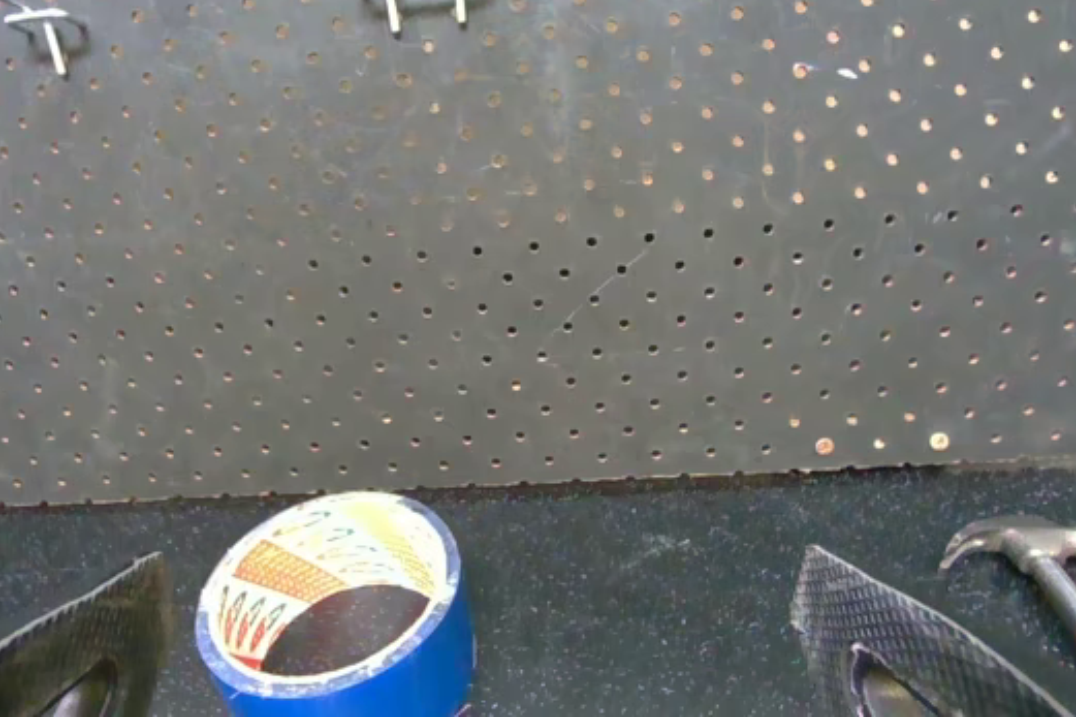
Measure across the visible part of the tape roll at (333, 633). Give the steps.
Physical size ≈ 9.1 cm
Opposite edges: (199, 604), (467, 604)
Size in the image = 467 − 199 = 268 px
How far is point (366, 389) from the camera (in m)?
0.331
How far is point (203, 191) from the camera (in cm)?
31.2
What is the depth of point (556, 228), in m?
0.303
